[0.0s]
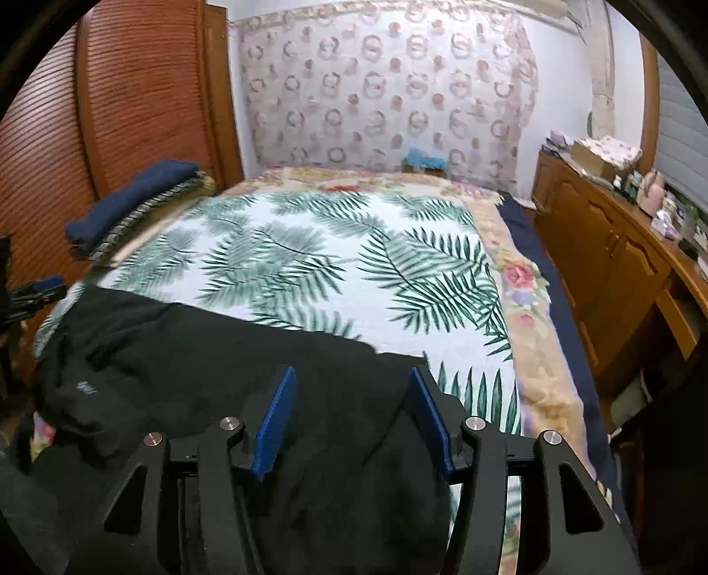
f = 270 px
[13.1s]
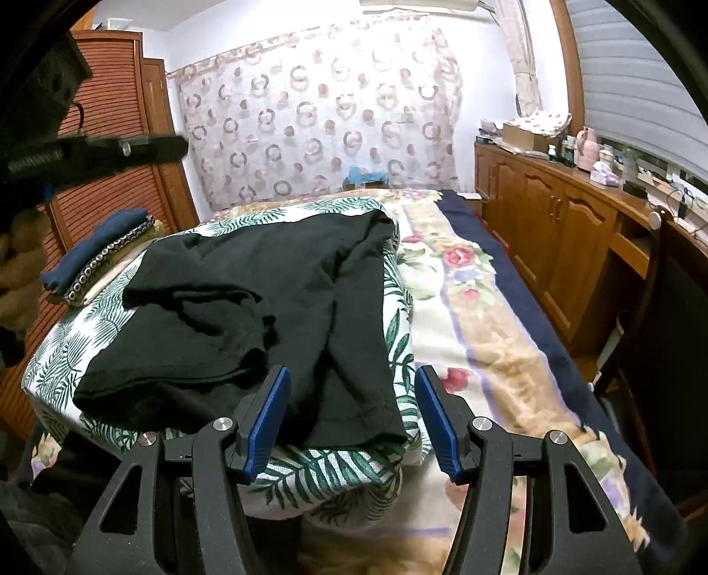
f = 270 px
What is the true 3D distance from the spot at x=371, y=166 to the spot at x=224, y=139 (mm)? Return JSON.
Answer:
{"result_mm": 1221}
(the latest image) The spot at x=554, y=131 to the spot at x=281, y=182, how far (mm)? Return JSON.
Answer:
{"result_mm": 2000}
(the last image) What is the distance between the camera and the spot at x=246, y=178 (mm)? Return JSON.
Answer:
{"result_mm": 1948}
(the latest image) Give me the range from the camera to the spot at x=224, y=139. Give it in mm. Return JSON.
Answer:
{"result_mm": 1734}
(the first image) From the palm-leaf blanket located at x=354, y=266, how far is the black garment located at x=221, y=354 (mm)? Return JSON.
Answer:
{"result_mm": 176}
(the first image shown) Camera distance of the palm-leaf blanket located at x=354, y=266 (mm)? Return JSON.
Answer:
{"result_mm": 312}
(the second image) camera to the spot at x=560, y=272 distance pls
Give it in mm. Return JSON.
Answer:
{"result_mm": 1060}
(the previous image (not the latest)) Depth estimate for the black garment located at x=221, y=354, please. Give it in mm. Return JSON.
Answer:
{"result_mm": 202}
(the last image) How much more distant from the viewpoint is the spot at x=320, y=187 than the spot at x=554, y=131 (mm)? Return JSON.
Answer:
{"result_mm": 963}
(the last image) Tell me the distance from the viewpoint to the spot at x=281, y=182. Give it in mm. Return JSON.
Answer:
{"result_mm": 1982}
